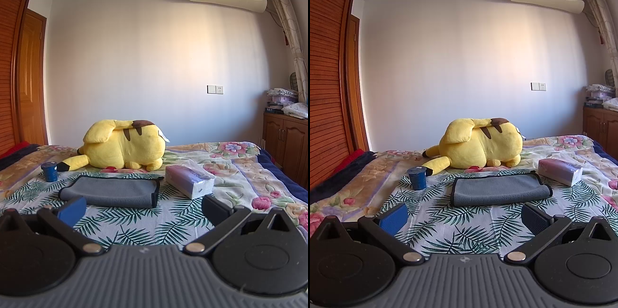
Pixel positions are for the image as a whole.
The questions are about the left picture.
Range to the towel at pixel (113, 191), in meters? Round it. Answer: Approximately 0.52 m.
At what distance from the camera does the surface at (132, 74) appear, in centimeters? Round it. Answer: About 162 cm from the camera.
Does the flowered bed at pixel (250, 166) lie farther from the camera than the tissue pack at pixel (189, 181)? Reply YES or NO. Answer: YES
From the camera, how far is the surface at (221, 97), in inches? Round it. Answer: Maybe 63 in.
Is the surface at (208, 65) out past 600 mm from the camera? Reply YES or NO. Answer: YES
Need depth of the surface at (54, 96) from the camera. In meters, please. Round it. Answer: Depth: 1.73 m.
